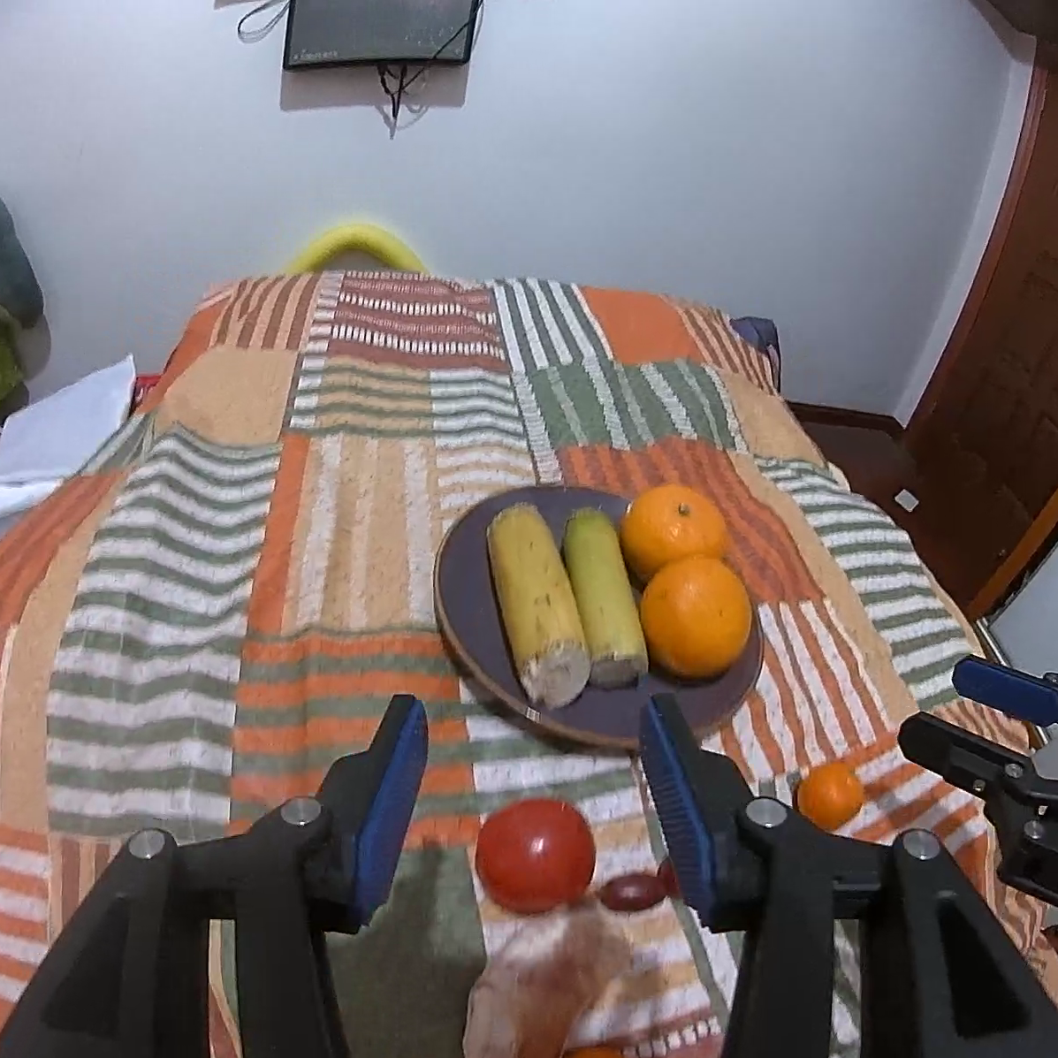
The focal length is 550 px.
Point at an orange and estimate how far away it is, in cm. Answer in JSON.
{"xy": [694, 612], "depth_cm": 26.1}
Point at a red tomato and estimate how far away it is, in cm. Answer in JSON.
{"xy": [536, 843], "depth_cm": 18.2}
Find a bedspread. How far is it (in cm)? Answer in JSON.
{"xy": [208, 620], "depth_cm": 25.5}
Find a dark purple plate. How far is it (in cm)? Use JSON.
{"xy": [468, 616], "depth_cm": 27.3}
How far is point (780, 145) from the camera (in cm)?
102.5
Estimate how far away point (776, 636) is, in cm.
31.4
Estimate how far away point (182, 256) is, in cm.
93.0
